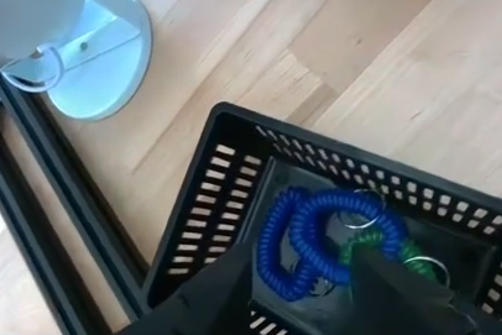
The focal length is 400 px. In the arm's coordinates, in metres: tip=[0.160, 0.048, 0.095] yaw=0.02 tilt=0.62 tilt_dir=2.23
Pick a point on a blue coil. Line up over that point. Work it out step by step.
Blue coil: at (302, 210)
Going straight down, the gripper lands at: (365, 254)
Error right in the picture ≈ -0.029 m
Error up in the picture ≈ 0.023 m
Picture right, in the arm's axes = (cos(yaw), sin(yaw)) = (cos(0.02), sin(0.02)) = (1.000, 0.020)
Picture up, in the arm's axes = (-sin(yaw), cos(yaw)) = (-0.020, 1.000)
Move = error right × picture right + error up × picture up = -0.029 × (1.000, 0.020) + 0.023 × (-0.020, 1.000) = (-0.029, 0.022) m
New position = tip + move = (0.160, 0.048) + (-0.029, 0.022) = (0.131, 0.070) m
Distance to move = √((-0.029)² + 0.022²) = 0.036 m
Lined up before the move (within 0.02 m)? 0.036 ≥ 0.02, so no
